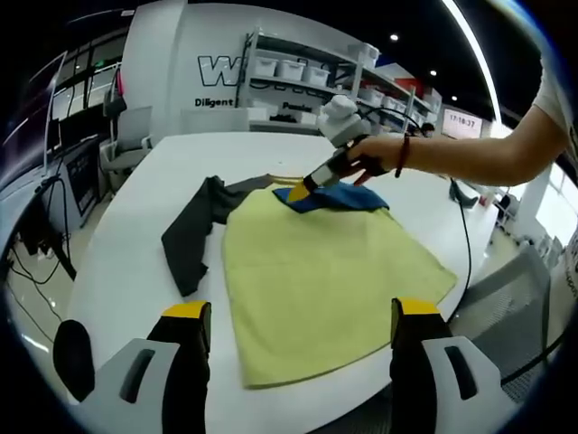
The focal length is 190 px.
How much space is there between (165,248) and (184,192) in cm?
19.6

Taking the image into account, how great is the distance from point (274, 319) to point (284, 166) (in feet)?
1.560

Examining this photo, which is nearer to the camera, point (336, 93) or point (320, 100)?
point (336, 93)

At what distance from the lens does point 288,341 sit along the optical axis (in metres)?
0.161

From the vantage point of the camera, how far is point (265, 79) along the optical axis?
67.80 inches

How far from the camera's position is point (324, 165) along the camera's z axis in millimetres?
295

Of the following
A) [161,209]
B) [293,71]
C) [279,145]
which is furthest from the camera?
[293,71]

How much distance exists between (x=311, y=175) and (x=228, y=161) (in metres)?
0.352

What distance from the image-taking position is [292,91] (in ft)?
8.164

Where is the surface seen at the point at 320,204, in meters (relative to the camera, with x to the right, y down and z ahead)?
(0.055, -0.024, 0.390)

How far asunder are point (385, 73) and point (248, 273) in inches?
175.94

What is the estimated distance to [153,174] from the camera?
16.61 inches

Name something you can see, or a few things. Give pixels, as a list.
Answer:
- white worktop [117, 271]

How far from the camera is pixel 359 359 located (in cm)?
14.7

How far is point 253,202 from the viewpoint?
36.0 cm

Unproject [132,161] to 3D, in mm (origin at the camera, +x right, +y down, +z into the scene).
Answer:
(-1535, -526, 1290)

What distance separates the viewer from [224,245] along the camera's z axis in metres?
0.258

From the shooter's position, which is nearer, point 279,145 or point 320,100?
point 279,145
